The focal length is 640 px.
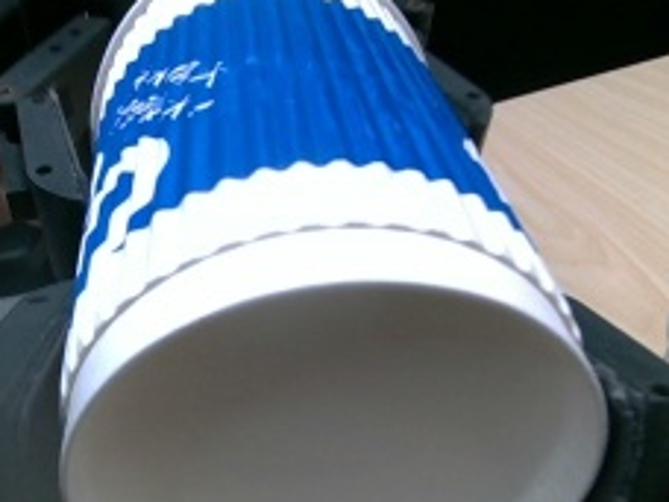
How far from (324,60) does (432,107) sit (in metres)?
0.015

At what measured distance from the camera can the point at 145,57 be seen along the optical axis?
3.48 inches

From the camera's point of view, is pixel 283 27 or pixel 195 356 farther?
pixel 283 27

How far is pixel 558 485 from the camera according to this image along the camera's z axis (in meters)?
0.074

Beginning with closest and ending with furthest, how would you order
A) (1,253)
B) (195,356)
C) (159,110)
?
(195,356), (159,110), (1,253)

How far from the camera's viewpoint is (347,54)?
0.083m

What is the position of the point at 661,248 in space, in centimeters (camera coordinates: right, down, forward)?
(15.7, -0.1, 33.9)

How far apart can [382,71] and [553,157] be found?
0.387 metres

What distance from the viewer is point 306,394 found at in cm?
6.2

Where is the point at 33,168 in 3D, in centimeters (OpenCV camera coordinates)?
(-5.0, -1.4, 10.0)

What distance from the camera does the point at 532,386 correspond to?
2.64 inches

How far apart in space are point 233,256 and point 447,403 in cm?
2.8

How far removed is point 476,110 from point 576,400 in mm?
81

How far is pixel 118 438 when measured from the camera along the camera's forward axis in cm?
5.9

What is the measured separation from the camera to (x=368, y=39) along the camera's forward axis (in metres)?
0.089

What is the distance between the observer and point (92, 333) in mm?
58

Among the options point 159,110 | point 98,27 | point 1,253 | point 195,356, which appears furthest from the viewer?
point 1,253

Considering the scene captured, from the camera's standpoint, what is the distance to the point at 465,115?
0.448 ft

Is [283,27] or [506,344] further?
[283,27]

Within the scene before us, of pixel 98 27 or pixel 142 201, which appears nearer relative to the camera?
pixel 142 201

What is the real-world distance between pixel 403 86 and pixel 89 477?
58mm

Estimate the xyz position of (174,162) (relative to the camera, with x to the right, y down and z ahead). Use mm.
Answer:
(-17, -10, 68)
